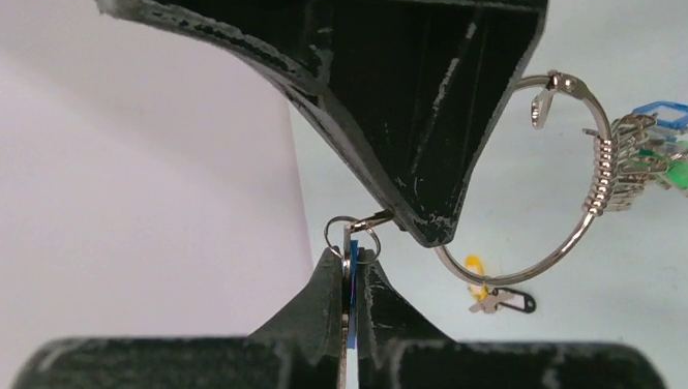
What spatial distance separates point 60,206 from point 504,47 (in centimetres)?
61.4

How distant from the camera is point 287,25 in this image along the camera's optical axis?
0.086m

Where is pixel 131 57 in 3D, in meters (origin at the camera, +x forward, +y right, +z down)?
(0.616, -0.289, -0.187)

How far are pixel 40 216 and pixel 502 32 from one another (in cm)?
62.0

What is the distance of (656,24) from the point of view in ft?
0.998

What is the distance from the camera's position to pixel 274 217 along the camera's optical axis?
2.443 feet

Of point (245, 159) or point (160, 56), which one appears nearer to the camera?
point (160, 56)

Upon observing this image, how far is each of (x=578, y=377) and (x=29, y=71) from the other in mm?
679

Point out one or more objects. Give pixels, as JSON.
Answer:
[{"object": "blue key", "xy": [354, 312]}, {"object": "keyring", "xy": [601, 173]}]

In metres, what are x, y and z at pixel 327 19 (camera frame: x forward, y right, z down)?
(0.090, -0.003, -0.035)

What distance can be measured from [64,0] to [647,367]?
0.705 m

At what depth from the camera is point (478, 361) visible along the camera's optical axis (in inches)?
1.30

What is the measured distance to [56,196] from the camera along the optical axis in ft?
1.881

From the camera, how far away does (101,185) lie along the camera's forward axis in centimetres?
60.1

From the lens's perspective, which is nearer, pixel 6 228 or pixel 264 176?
pixel 6 228

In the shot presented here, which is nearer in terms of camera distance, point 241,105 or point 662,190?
point 662,190

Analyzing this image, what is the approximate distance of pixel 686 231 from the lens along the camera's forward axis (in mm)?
312

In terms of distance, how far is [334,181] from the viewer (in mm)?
674
